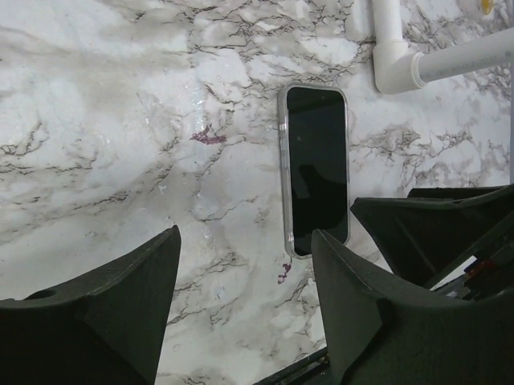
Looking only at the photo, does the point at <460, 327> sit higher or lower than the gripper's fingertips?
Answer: lower
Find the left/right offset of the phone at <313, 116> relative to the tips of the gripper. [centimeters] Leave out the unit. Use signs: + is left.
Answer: -5.3
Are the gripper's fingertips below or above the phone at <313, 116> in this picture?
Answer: below
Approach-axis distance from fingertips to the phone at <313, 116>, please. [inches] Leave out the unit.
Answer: 5.6
